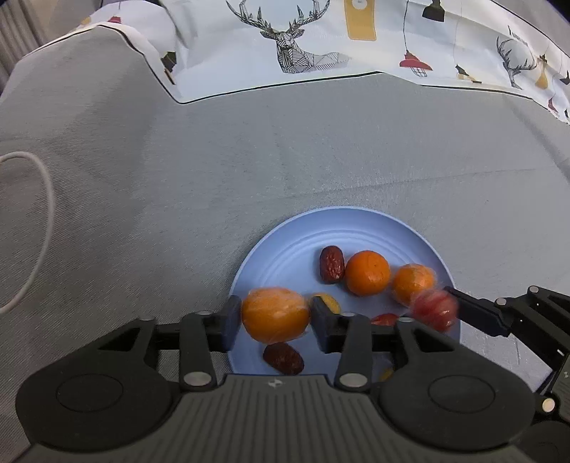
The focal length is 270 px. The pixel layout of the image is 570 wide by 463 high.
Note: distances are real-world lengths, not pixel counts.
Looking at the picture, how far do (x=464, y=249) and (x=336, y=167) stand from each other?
0.547 feet

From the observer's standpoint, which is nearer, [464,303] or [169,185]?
[464,303]

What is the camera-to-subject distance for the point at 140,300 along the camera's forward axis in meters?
0.18

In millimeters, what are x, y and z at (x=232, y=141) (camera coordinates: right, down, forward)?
(-53, -113, 296)

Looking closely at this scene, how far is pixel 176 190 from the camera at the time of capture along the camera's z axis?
0.25 meters

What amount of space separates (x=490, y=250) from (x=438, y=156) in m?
0.14

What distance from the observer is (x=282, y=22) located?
1.166 ft

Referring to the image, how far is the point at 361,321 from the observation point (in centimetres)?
10.0

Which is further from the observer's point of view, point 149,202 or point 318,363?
point 149,202

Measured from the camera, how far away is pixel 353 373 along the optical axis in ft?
0.20

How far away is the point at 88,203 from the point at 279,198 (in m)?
0.18

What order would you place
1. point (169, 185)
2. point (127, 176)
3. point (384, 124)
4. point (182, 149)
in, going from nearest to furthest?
1. point (127, 176)
2. point (169, 185)
3. point (182, 149)
4. point (384, 124)

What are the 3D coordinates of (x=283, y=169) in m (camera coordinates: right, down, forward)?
(0.007, -0.073, 0.278)

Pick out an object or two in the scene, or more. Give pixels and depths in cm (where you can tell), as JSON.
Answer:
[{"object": "film-wrapped orange", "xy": [275, 314]}, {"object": "grey cloth", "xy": [178, 160], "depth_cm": 27.2}, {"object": "blue plate", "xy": [285, 249], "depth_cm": 22.1}]

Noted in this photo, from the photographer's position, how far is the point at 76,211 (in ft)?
0.49

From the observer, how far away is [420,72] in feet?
1.24

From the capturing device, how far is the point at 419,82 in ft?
1.18

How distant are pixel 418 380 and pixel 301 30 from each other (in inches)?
20.24
